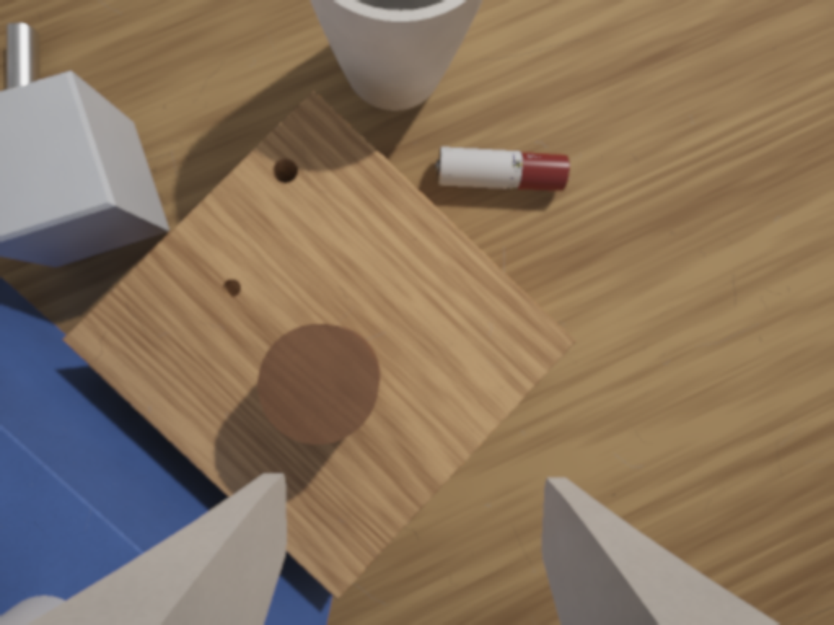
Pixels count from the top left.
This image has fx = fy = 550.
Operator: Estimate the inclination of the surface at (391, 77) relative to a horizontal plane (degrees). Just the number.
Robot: 83
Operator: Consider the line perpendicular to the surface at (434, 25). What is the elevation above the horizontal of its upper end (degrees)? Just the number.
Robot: 3
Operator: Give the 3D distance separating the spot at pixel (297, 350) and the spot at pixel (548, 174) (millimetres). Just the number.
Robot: 121
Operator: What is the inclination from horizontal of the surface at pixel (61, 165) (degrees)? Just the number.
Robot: 0
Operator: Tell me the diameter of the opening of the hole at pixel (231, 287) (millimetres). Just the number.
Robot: 6
